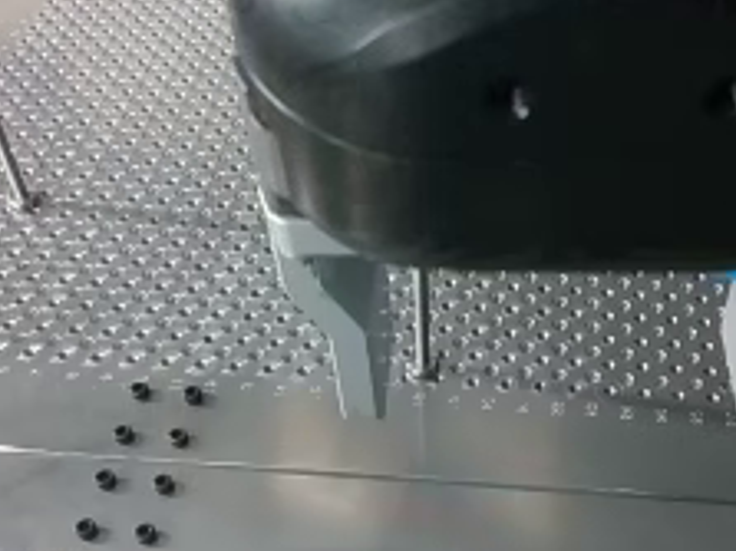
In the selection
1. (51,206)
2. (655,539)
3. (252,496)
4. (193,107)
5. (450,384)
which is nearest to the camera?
(655,539)

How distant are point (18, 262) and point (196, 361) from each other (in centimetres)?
15.1

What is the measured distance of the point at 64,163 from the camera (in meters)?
0.746

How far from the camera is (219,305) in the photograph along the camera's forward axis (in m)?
0.639

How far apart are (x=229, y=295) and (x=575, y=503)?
256 mm

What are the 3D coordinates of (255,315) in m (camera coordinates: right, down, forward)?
(-0.069, 0.025, 0.631)

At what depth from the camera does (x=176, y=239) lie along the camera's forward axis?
26.94 inches

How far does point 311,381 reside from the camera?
59.2cm

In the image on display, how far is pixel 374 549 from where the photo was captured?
1.674ft

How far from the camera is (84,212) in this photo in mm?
707

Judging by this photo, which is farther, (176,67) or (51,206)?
(176,67)

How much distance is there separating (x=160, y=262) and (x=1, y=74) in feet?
0.855

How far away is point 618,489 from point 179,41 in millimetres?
531

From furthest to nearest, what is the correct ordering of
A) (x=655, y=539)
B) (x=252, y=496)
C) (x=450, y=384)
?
(x=450, y=384)
(x=252, y=496)
(x=655, y=539)

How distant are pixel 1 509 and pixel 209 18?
0.478 m

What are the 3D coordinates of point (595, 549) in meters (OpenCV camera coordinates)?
(0.117, 0.141, 0.501)

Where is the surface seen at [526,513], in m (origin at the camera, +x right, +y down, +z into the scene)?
(0.083, 0.126, 0.519)

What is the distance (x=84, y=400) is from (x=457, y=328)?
21.9 centimetres

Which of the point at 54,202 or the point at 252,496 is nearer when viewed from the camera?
the point at 252,496

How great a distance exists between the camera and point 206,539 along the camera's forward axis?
1.707 ft

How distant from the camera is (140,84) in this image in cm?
81.2

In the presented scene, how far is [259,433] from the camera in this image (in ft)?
1.860

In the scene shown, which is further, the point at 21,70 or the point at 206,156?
the point at 21,70
